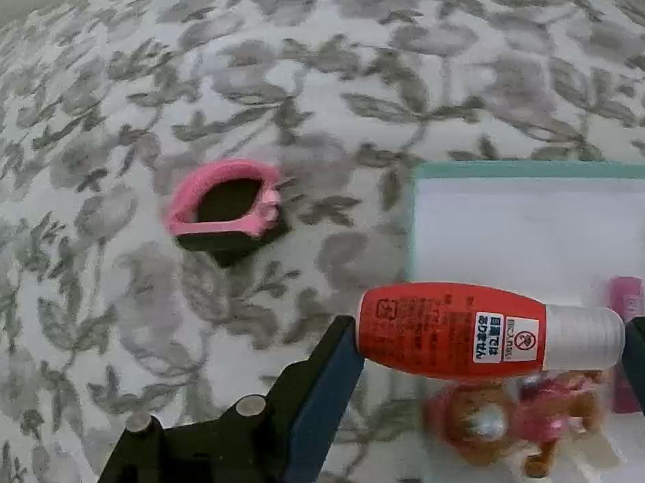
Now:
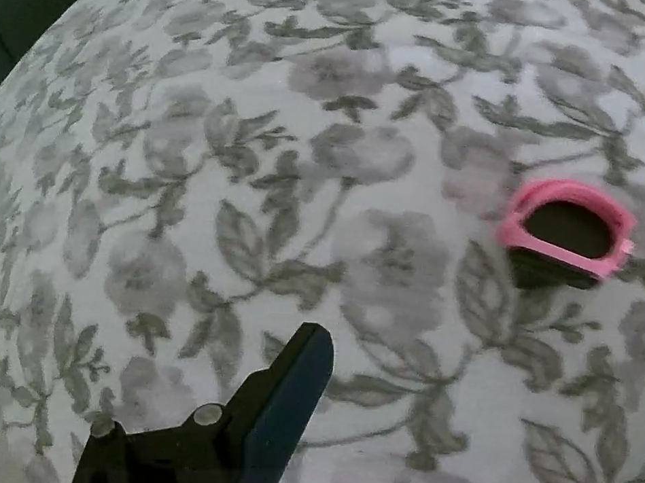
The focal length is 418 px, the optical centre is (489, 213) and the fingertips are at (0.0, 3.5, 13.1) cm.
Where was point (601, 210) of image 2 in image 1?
[246, 175]
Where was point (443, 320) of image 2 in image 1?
[182, 318]
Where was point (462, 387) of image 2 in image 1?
[211, 367]
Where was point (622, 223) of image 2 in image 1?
[262, 179]
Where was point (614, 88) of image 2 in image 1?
[281, 59]
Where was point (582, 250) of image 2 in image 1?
[229, 216]
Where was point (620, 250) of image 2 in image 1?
[261, 202]
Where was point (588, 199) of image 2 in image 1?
[231, 171]
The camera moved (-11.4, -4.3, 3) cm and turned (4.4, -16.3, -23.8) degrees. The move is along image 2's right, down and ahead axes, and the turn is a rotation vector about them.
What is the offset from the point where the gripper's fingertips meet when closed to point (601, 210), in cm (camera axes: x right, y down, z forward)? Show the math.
Match in image 1: (246, 175)
Lens distortion: too large to triangulate
Depth ≈ 20.9 cm
Right of the camera = (x − centre x) × depth / focal length = (601 − 489) × 20.9 / 418 = 5.6 cm
Down from the camera = (y − centre y) × depth / focal length = (210 − 213) × 20.9 / 418 = -0.1 cm
Offset = (right, down, depth) − fingertips = (5.6, -0.1, 20.9) − (0.0, 3.5, 13.1) = (5.6, -3.6, 7.8) cm
If I closed now, would that point be between the fingertips? no
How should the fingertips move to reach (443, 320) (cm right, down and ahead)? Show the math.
Match in image 1: (182, 318)
Lens distortion: too large to triangulate
Depth ≈ 21.0 cm
Right of the camera ≈ -2.4 cm
Down from the camera ≈ 5.5 cm
Offset = (right, down, depth) − fingertips = (-2.4, 5.5, 21.0) − (0.0, 3.5, 13.1) = (-2.4, 2.0, 7.9) cm
If I closed now, would that point be between the fingertips? no
